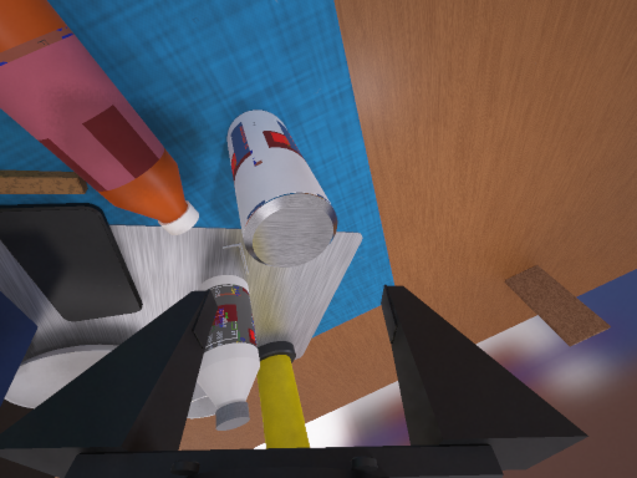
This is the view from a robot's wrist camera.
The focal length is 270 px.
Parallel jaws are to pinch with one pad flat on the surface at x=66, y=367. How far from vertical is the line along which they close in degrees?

0 deg

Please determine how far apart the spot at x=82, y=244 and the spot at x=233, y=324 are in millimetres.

157 millimetres

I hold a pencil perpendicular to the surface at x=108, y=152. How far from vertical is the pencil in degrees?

19 deg

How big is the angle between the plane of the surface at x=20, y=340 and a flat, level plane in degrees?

90 deg

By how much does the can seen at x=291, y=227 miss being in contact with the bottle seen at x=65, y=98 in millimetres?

40 millimetres

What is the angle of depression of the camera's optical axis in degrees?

43 deg

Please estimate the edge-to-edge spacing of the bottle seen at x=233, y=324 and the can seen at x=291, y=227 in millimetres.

150 millimetres

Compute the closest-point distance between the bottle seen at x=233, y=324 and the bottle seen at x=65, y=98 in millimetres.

105 millimetres

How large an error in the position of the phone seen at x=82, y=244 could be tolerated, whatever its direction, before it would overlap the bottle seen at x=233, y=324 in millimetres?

61 millimetres

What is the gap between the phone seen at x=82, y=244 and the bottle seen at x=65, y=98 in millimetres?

36 millimetres

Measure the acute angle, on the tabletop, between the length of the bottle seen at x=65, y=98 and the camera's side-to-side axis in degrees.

73 deg

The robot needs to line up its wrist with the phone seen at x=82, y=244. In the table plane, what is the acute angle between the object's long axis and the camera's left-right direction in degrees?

80 deg

